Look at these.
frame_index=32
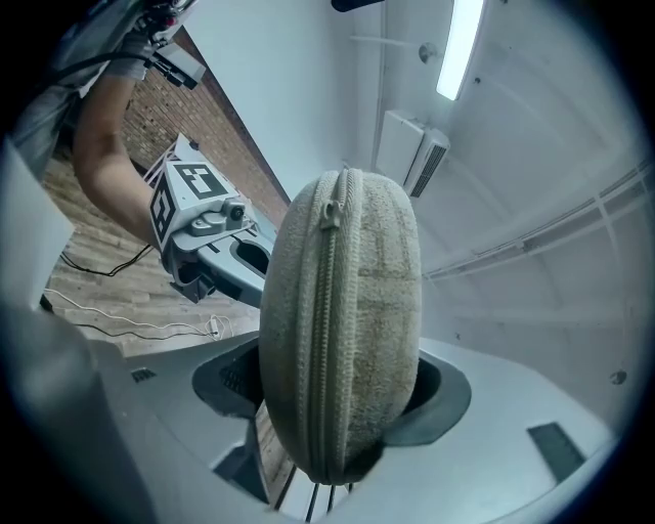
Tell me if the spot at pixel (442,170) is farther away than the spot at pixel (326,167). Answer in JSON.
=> {"answer": false}
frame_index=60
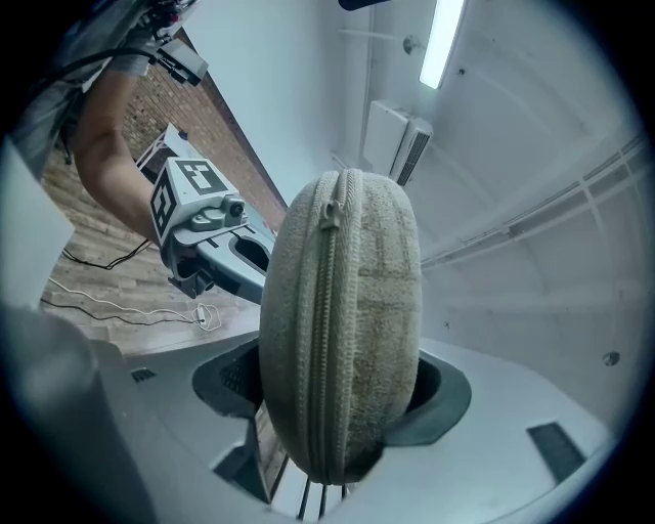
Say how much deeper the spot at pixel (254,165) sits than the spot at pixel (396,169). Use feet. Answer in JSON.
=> {"answer_ft": 2.4}
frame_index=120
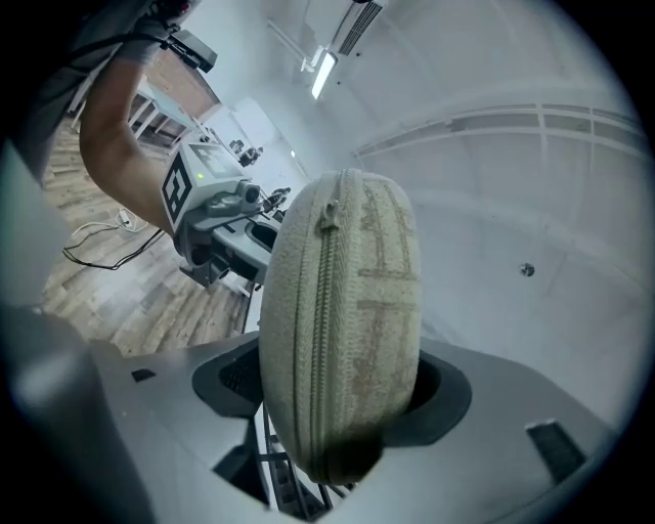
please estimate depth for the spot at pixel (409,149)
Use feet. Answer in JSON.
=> {"answer_ft": 7.8}
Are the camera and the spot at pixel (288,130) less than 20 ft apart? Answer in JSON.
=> {"answer": true}
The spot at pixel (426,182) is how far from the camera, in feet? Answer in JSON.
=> {"answer_ft": 8.6}
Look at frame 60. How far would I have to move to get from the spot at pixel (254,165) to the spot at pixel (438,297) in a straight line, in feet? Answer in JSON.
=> {"answer_ft": 18.3}
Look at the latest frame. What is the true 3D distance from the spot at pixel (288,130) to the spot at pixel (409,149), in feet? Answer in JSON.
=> {"answer_ft": 9.9}
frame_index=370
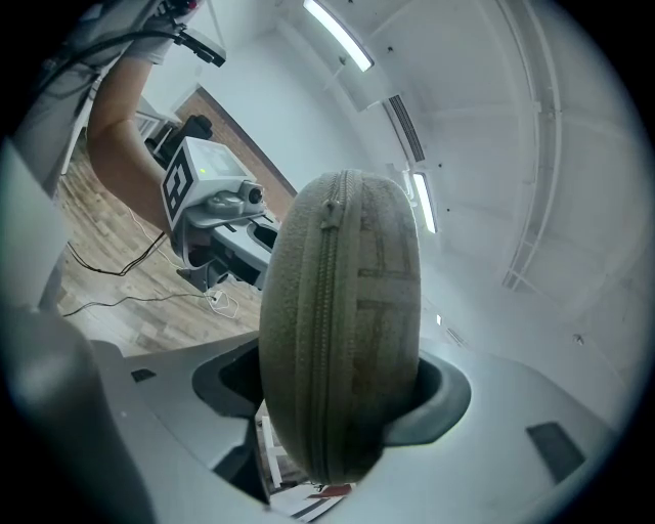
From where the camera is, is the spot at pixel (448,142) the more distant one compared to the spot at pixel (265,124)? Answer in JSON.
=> {"answer": false}
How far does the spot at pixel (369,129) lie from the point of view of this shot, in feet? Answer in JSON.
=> {"answer_ft": 6.2}
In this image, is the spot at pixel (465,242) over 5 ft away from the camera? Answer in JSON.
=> {"answer": true}
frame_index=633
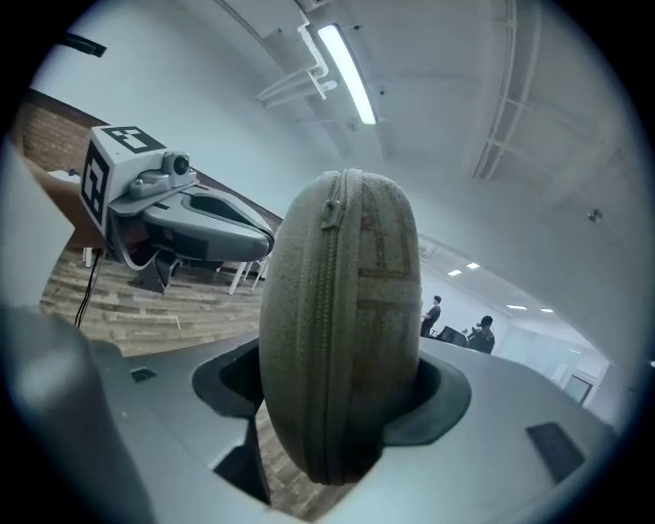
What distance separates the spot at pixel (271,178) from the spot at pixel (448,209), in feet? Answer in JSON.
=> {"answer_ft": 10.1}
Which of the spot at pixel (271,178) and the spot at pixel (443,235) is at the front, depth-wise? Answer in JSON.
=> {"answer": "spot at pixel (443,235)"}
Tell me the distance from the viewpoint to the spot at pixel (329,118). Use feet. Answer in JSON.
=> {"answer_ft": 6.5}
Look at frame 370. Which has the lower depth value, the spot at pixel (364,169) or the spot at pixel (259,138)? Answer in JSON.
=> {"answer": "spot at pixel (259,138)"}
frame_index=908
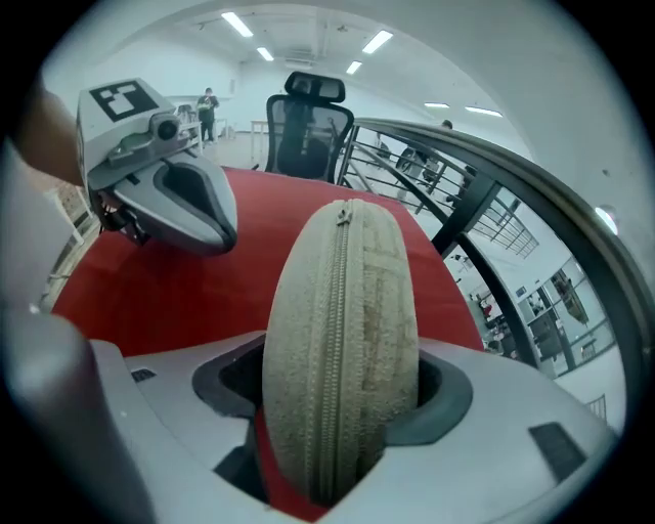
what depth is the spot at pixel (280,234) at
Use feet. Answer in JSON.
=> {"answer_ft": 0.6}
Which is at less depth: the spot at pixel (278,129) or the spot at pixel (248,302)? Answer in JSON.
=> {"answer": "spot at pixel (248,302)"}
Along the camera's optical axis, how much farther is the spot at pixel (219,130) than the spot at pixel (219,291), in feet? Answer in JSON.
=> {"answer_ft": 11.5}
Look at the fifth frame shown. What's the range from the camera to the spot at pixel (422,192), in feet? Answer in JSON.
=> {"answer_ft": 7.3}
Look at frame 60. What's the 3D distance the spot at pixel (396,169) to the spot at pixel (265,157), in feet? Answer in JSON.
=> {"answer_ft": 7.5}
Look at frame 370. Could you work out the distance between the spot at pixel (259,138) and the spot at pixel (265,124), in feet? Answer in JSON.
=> {"answer_ft": 1.0}
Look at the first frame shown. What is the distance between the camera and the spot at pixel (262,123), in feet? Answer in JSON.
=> {"answer_ft": 5.7}
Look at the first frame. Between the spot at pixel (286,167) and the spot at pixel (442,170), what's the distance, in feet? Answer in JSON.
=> {"answer_ft": 8.7}
